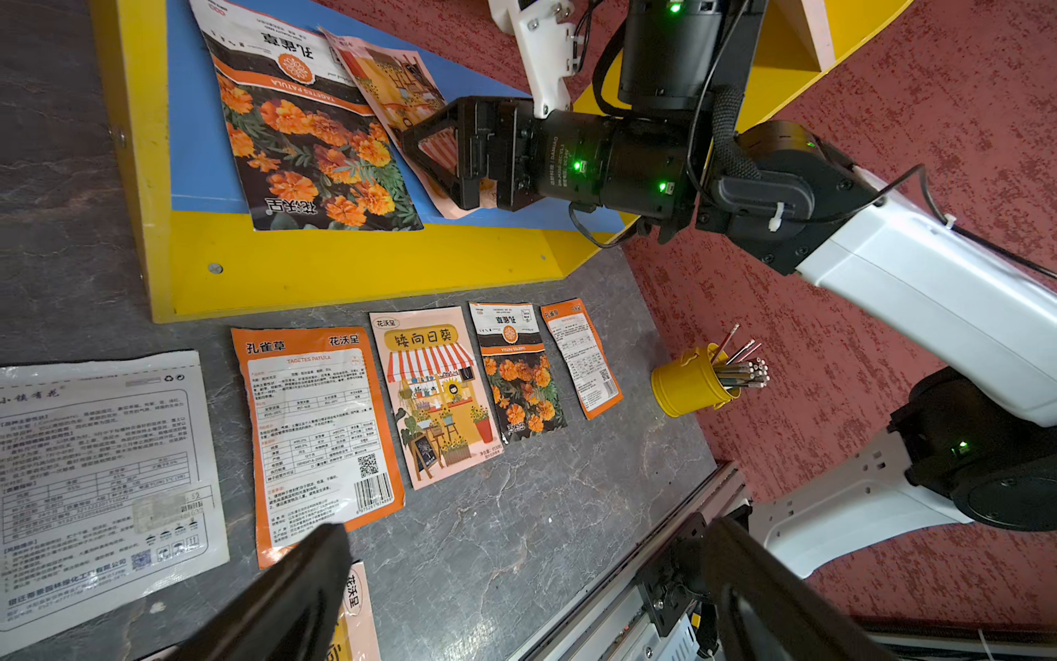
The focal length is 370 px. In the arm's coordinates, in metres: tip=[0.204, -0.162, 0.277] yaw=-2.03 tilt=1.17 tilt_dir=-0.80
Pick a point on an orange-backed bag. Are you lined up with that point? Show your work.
Orange-backed bag: at (325, 455)
Where the gripper would land if it went straight down: (299, 570)
Offset right in the image: about -0.004 m
Offset up in the image: about 0.077 m
Image right, in the arm's axes = (cos(yaw), sin(yaw)) = (cos(-2.03), sin(-2.03)) = (-0.443, -0.896)
Image up, in the arm's axes = (-sin(yaw), cos(yaw)) = (0.896, -0.443)
Move = offset right * image right + offset up * image up = -0.004 * (-0.443, -0.896) + 0.077 * (0.896, -0.443) = (0.071, -0.031) m
New position = tip + move = (0.204, -0.162) + (0.071, -0.031) = (0.275, -0.193) m
Distance to move = sqrt(0.071^2 + (-0.031)^2) = 0.077 m
Lined up (within 0.02 m)? 0.077 >= 0.02, so no
